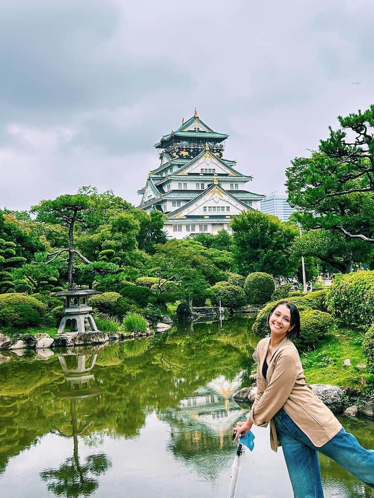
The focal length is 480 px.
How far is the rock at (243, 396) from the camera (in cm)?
797.3
